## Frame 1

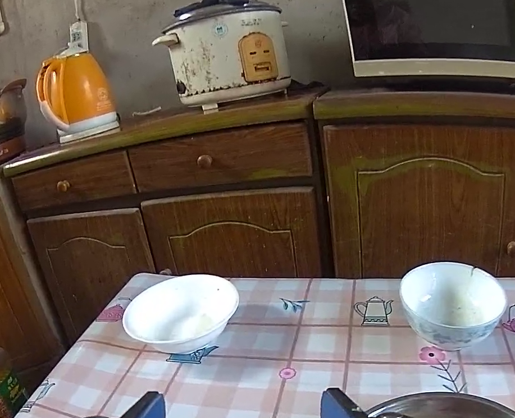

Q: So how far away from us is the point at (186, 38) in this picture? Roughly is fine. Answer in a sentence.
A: Measured from the camera, the point at (186, 38) is 86 centimeters away.
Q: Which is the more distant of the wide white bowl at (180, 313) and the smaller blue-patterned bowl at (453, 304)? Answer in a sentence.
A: Of the pair the wide white bowl at (180, 313) and the smaller blue-patterned bowl at (453, 304), the one farther out is the wide white bowl.
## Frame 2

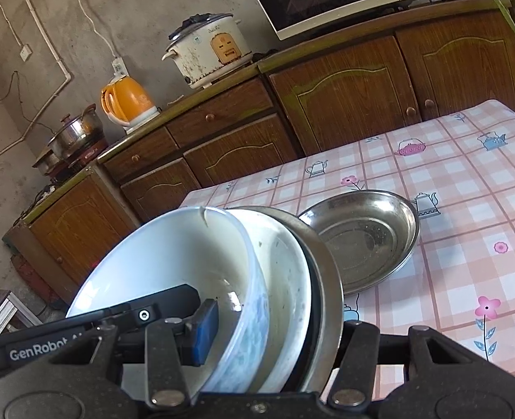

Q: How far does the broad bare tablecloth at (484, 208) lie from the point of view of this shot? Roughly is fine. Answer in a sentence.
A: The broad bare tablecloth at (484, 208) is at a depth of 30 centimeters.
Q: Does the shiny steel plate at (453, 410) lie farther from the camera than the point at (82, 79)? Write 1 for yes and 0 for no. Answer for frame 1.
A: 0
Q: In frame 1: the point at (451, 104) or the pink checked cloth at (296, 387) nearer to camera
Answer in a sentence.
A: Of the point at (451, 104) and the pink checked cloth at (296, 387), nearest the camera position is the pink checked cloth at (296, 387).
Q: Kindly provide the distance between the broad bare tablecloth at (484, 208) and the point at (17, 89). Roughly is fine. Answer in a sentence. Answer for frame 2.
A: A straight line from the broad bare tablecloth at (484, 208) to the point at (17, 89) would be 220 centimeters long.
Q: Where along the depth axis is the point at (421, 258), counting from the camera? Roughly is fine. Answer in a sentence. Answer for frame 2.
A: The z-distance from the camera to the point at (421, 258) is 30 centimeters.
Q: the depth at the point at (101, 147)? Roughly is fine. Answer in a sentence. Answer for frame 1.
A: The estimated depth of the point at (101, 147) from the camera is 84 centimeters.
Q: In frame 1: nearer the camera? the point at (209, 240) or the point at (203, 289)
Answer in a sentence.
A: Of the point at (209, 240) and the point at (203, 289), the shallower in depth is the point at (203, 289).
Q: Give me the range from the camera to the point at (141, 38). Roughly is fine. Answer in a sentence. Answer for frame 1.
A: The camera sees the point at (141, 38) at a depth of 122 centimeters.
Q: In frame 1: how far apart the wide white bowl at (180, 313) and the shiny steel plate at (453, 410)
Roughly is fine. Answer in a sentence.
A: The 3D distance between the wide white bowl at (180, 313) and the shiny steel plate at (453, 410) comes to 38 centimeters.
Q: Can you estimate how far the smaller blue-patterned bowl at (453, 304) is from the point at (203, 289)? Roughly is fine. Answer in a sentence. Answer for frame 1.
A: In the real scene, the point at (203, 289) and the smaller blue-patterned bowl at (453, 304) are separated by 34 centimeters, point to point.
